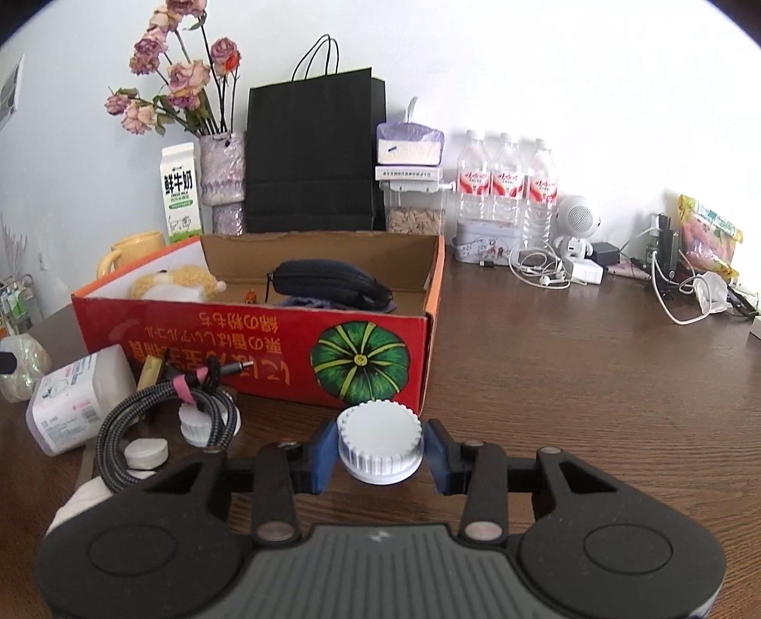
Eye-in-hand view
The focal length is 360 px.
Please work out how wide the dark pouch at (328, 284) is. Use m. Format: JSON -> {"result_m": 0.03}
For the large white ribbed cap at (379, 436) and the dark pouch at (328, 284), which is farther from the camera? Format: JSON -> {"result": "dark pouch"}
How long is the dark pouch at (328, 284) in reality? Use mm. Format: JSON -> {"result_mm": 89}
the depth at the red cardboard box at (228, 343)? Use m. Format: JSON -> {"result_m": 0.22}
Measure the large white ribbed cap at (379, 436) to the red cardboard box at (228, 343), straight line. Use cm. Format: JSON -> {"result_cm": 14}
